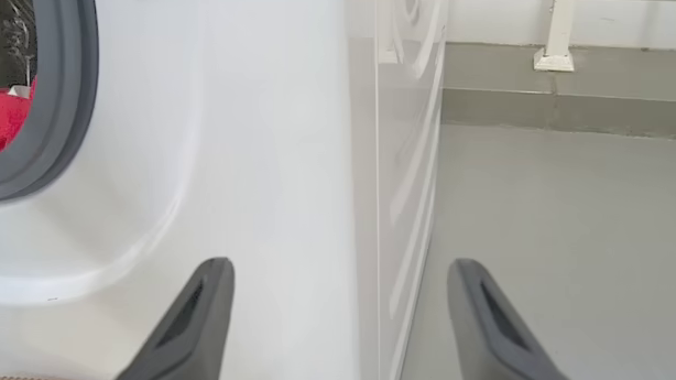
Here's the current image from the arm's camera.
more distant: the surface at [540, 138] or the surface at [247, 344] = The surface at [540, 138].
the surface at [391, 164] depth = 34.4 cm.
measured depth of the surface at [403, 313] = 51.2 cm.
